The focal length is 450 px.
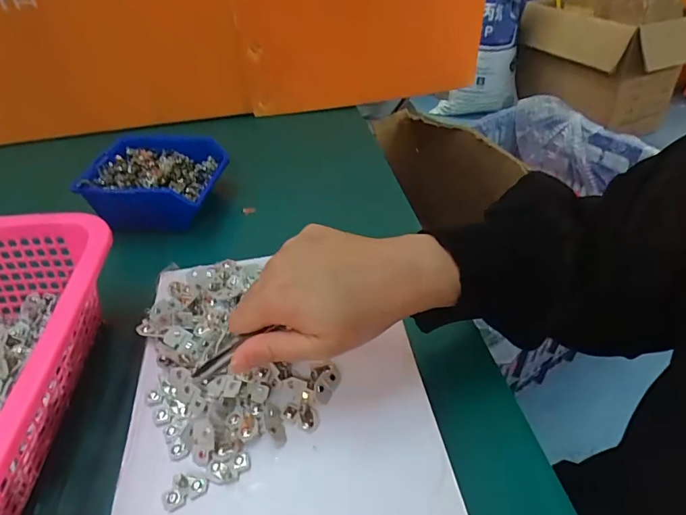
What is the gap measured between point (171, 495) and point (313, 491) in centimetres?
8.6

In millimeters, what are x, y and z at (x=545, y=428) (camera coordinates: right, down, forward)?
(462, 390, 1023)

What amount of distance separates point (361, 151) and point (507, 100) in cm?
205.4

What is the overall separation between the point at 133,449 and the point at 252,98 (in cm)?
56.4

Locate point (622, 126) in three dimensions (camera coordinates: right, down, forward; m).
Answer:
(1.286, -0.600, 2.065)

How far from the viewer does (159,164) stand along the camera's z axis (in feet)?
1.69

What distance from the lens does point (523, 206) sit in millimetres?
332

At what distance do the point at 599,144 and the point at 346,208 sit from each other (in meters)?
0.93

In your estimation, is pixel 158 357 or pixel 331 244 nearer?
pixel 331 244

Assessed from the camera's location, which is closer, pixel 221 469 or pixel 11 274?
pixel 221 469

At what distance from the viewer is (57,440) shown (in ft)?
1.05

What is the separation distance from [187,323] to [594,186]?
4.480ft

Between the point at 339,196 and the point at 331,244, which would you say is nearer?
the point at 331,244

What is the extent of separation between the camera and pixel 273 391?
318mm

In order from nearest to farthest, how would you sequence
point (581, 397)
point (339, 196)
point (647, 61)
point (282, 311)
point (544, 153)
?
point (282, 311) < point (339, 196) < point (581, 397) < point (544, 153) < point (647, 61)

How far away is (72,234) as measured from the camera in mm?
374

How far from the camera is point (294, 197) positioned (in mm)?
757

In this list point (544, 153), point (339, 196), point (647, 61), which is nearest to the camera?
point (339, 196)

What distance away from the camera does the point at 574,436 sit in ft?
3.26

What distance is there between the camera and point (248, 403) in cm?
31.2

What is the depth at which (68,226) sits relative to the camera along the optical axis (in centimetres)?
37.1

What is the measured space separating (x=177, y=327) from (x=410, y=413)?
0.622 feet

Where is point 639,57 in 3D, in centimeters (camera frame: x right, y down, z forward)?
(119.5, -80.6, 181.0)
